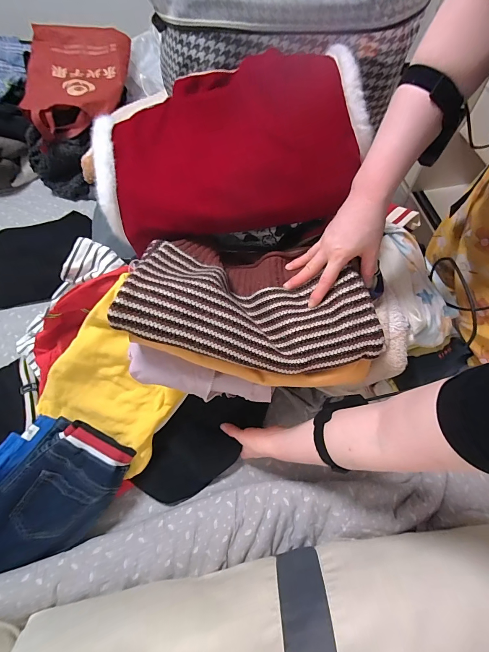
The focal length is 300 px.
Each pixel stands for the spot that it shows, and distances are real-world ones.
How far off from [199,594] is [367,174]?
2.193 ft

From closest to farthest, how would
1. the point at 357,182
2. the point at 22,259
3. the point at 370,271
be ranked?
the point at 357,182 < the point at 370,271 < the point at 22,259

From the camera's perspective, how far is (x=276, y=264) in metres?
0.470

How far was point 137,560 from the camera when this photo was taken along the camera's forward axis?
1.921ft

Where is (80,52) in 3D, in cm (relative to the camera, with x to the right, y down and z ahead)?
(-56.7, -96.0, 103.2)

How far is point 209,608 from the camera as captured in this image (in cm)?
47.9

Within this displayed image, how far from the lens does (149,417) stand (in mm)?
585

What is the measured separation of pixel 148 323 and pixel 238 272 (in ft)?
0.596

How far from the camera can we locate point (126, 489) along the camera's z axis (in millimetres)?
659

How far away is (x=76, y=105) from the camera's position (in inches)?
36.63

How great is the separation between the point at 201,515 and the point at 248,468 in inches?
4.73

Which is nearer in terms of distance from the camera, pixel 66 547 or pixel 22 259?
pixel 66 547

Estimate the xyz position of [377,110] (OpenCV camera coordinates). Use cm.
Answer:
(28.1, -45.2, 58.8)

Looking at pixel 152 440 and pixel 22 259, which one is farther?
pixel 22 259

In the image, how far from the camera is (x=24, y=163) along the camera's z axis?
109.2 cm

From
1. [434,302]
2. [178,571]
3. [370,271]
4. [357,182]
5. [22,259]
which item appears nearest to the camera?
[357,182]

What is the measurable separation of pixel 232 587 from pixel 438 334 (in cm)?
53.8

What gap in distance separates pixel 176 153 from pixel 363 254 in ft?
1.013

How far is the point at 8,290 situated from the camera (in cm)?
89.5

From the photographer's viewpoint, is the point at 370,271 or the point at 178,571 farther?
the point at 178,571

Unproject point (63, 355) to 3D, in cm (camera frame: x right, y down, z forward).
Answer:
(-31.8, 5.0, 56.2)

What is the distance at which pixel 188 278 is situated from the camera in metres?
0.416

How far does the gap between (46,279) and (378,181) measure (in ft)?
3.070
